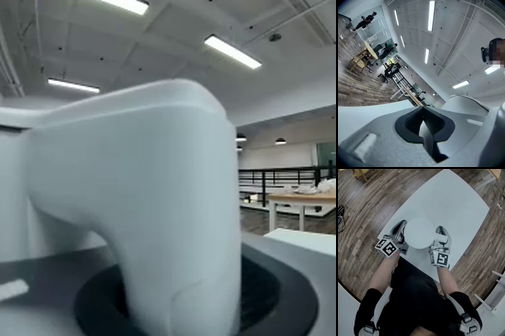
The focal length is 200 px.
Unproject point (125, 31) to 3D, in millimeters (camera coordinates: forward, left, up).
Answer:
(3061, 856, 2410)

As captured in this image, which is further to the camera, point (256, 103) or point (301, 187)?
point (256, 103)

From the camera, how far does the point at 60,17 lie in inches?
104.19

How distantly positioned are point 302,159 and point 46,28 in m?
6.30

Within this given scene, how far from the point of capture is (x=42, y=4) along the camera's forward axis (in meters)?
2.30

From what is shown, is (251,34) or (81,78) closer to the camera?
(251,34)

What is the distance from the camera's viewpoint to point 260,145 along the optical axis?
4912 millimetres

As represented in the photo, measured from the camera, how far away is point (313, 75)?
2.69 m

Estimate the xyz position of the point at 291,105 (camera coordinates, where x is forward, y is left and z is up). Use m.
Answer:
(3.153, -2.335, 1.134)

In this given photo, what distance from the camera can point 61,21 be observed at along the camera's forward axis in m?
2.77

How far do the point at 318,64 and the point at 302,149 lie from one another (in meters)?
2.22

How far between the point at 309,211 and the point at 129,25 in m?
4.62

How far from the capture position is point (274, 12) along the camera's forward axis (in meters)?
2.02

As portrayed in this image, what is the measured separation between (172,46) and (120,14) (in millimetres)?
1201

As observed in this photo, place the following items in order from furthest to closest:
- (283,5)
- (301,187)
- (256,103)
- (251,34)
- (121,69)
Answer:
(121,69) > (256,103) > (251,34) > (283,5) > (301,187)

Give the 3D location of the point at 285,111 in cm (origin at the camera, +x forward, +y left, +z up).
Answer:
(326.6, -227.7, 105.6)

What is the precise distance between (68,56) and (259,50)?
13.943 feet

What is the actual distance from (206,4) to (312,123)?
386.2 cm

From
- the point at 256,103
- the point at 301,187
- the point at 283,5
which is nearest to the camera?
the point at 301,187

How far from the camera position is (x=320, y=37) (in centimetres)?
217.1

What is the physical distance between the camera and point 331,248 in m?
0.35

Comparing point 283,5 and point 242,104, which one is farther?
point 242,104

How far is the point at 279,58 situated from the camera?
316.4cm
